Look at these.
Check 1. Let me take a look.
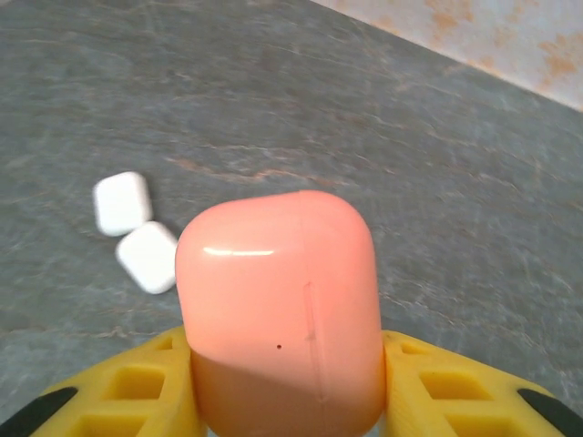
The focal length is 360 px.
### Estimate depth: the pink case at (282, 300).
7.1 centimetres or so.

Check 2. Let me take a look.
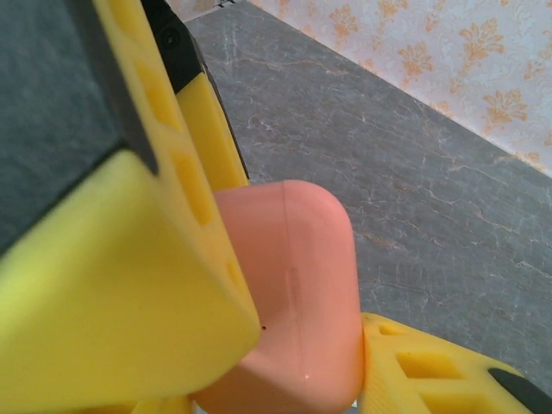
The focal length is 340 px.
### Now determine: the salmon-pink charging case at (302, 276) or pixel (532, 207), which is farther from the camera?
Pixel (532, 207).

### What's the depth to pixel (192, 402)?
Approximately 6.5 centimetres.

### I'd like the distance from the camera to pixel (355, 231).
37.2 centimetres from the camera.

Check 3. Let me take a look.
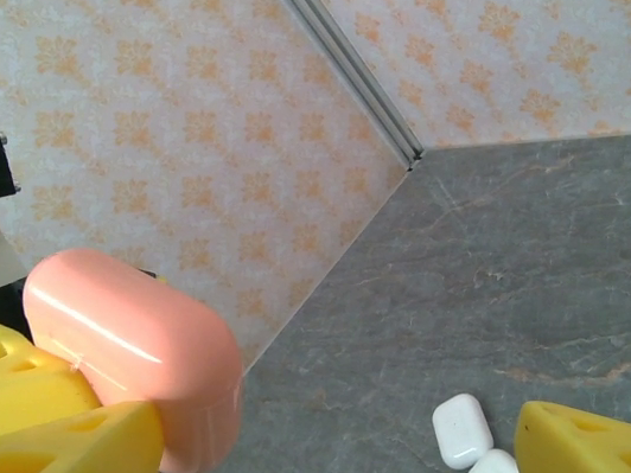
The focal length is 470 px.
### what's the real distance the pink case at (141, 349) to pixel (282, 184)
It's about 69.3 centimetres.

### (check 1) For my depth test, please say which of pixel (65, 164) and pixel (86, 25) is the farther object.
Pixel (86, 25) is deeper.

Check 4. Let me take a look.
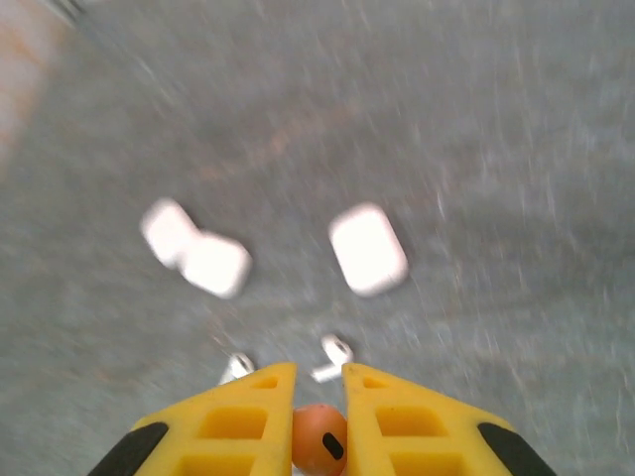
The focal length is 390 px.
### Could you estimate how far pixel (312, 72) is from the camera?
Pixel (312, 72) sits about 37.3 centimetres away.

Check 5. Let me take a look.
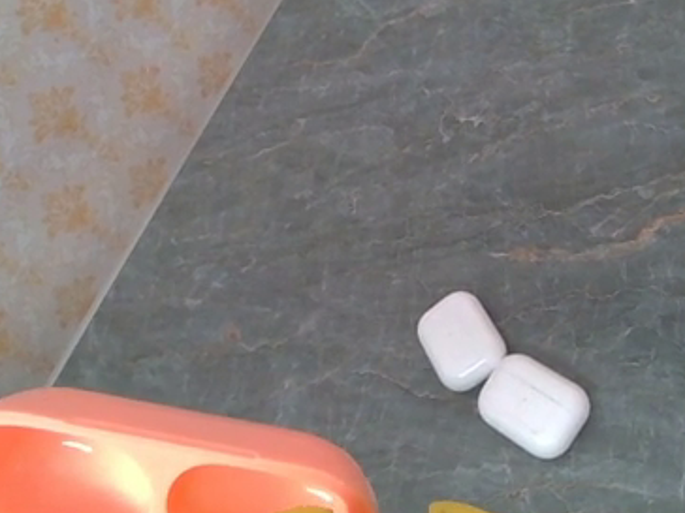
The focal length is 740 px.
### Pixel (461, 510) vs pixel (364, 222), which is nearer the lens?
That would be pixel (461, 510).

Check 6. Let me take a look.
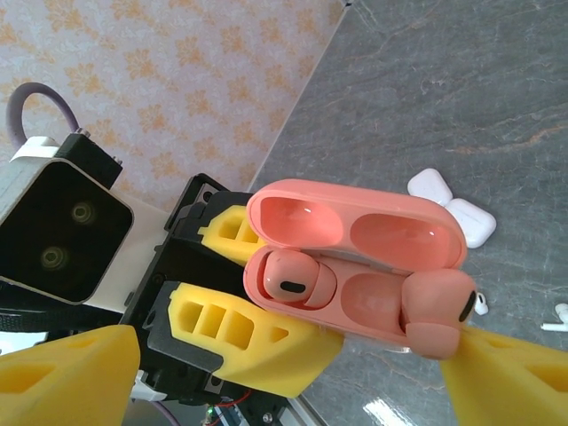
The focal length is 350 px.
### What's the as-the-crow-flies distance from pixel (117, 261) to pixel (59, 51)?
Somewhere around 55.4 centimetres.

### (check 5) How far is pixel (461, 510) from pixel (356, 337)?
The distance is about 42.1 centimetres.

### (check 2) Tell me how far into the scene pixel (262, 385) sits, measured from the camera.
Roughly 7.1 centimetres from the viewpoint.

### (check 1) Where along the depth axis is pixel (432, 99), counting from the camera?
Somewhere near 40.4 centimetres.

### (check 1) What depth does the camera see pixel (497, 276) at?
About 30.3 centimetres.

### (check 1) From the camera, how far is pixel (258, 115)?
I'd estimate 38.6 centimetres.

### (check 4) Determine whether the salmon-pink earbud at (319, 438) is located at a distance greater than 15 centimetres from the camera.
no

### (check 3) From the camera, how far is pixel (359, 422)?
That's 47.2 centimetres.

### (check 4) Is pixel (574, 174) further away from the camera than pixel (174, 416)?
yes

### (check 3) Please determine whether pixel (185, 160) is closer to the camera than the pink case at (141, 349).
no

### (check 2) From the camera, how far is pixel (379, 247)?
Around 36.2 centimetres.

